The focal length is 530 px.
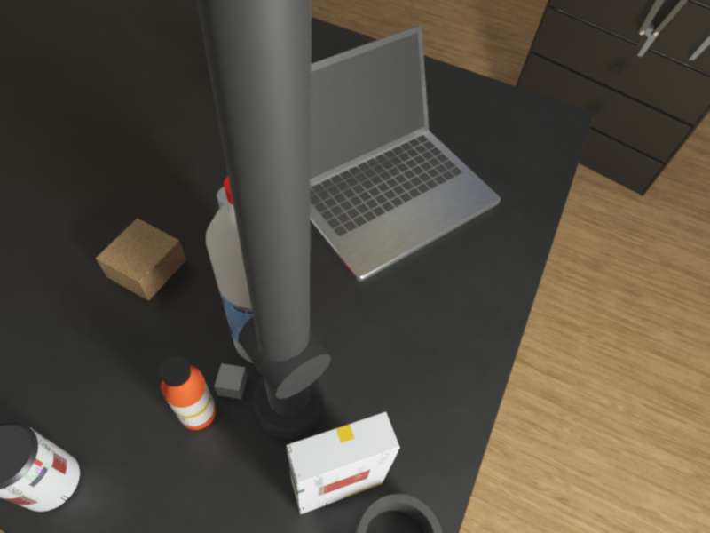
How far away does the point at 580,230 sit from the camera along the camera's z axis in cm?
169.0

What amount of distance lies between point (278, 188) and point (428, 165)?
0.660 metres

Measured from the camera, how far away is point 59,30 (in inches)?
43.05

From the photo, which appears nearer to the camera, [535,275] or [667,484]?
[535,275]

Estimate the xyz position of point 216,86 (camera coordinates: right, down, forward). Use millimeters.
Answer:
(-68, -88, 259)

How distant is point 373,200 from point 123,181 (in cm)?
41.7

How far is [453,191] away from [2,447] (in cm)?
71.1

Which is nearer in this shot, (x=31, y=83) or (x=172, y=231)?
(x=172, y=231)

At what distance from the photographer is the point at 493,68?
2.134 metres

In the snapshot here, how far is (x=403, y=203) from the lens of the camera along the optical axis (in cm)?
87.9

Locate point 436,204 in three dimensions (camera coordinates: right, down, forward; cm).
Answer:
(13.6, -10.3, 88.2)

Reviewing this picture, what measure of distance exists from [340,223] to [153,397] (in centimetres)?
37.4

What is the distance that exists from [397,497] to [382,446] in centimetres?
12.4

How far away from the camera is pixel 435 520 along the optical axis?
580 millimetres

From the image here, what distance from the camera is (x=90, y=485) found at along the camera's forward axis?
2.033 ft

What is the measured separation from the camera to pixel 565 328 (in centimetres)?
148.6

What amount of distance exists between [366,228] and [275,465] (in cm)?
38.1

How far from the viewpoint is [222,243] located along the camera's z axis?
0.518 metres

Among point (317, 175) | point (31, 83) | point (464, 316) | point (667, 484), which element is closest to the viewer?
point (464, 316)

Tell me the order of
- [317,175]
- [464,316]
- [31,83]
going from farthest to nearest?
[31,83] > [317,175] > [464,316]

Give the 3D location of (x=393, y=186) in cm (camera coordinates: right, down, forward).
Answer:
(6.6, -13.5, 89.8)

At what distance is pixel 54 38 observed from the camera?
1078mm

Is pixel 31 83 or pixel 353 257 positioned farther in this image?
pixel 31 83
